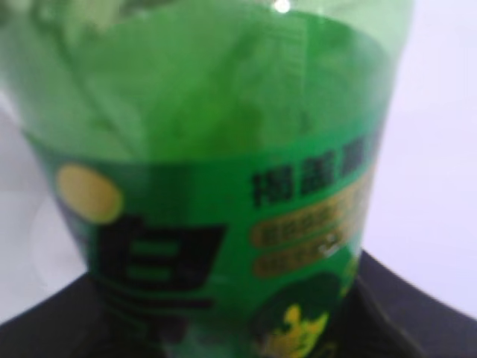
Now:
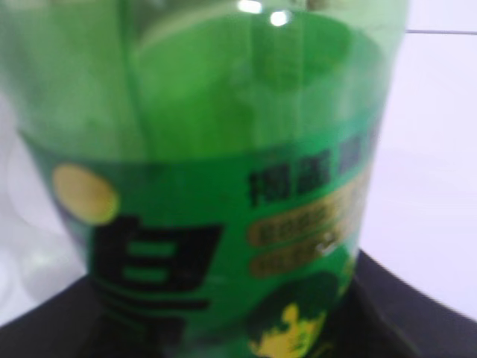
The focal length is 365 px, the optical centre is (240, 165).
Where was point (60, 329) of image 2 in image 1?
on the gripper
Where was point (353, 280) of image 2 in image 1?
on the gripper
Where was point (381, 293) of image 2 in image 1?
on the gripper
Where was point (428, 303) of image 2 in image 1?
on the gripper
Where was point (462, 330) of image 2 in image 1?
on the gripper
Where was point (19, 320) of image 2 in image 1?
on the gripper
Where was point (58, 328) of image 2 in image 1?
on the gripper
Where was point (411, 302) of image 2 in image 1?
on the gripper
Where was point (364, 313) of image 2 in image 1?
on the gripper
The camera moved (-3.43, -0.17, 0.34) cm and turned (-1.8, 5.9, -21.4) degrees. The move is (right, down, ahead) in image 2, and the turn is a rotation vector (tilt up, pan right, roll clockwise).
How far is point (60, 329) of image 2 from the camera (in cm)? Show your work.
Same point in image 1: it moves with the camera, so can't triangulate
Depth by eye ≈ 6.2 cm
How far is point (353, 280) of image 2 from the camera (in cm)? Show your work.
Same point in image 1: it moves with the camera, so can't triangulate
Depth by eye ≈ 8.1 cm
